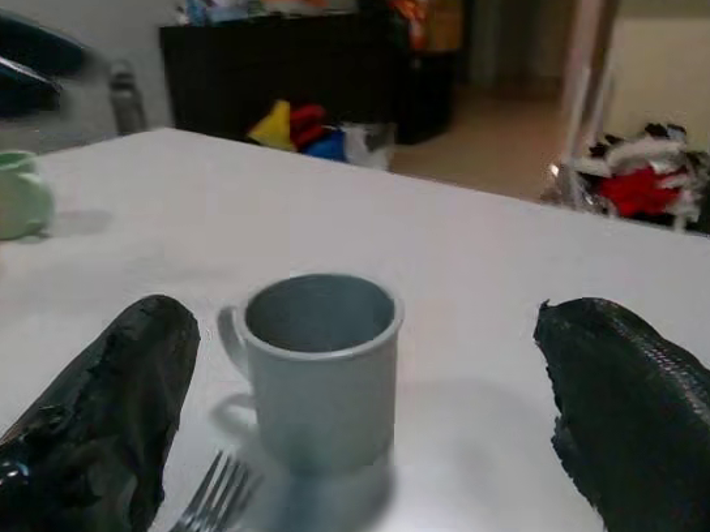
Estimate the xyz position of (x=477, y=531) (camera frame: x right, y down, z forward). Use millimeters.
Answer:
(47, 102, 206)

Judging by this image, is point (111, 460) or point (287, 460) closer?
point (111, 460)

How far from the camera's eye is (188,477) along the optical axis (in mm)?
228

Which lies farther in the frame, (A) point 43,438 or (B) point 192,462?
(B) point 192,462

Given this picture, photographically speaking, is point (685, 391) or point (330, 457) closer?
point (685, 391)

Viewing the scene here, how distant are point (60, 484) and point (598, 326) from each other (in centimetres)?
7.3

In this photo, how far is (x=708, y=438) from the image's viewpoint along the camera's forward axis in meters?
0.064

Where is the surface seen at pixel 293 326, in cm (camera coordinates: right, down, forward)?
(-3.2, 3.1, 26.8)

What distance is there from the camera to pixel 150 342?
7.7cm

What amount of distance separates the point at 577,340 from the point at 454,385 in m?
0.204

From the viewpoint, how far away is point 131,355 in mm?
71

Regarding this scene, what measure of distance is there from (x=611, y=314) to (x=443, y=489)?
0.165 meters

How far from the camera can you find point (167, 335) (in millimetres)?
84

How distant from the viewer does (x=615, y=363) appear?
77 mm

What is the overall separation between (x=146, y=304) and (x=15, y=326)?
1.046 feet

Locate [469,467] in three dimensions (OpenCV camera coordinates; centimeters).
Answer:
(4.9, 8.7, 23.1)

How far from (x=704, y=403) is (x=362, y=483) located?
0.183 m

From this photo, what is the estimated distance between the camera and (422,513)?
0.213 m

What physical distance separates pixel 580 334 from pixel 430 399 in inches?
7.70

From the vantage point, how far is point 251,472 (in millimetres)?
232

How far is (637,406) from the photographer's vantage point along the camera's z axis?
0.075 m
